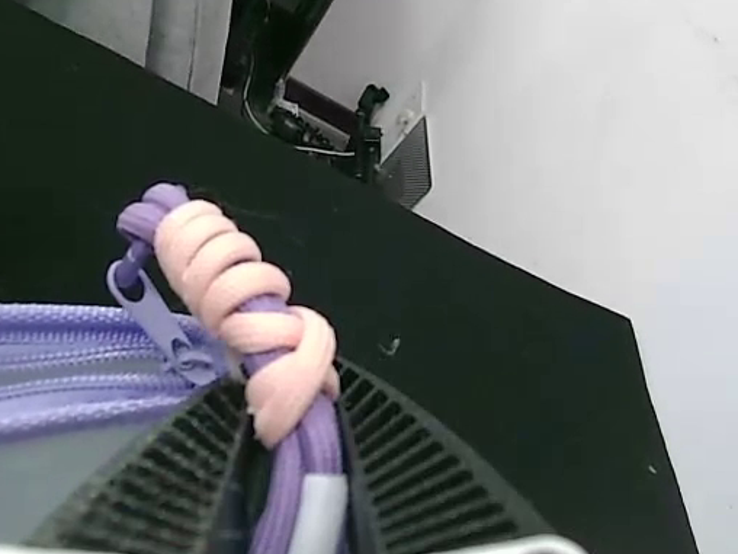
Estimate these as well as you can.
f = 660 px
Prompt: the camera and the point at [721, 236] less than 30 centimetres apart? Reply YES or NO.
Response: NO

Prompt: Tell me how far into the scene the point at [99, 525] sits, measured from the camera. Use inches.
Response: 3 inches

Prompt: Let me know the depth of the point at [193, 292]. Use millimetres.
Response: 122 millimetres

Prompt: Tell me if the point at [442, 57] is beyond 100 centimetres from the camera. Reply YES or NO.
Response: YES

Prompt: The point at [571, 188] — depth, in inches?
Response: 40 inches

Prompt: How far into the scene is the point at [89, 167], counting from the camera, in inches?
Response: 17 inches

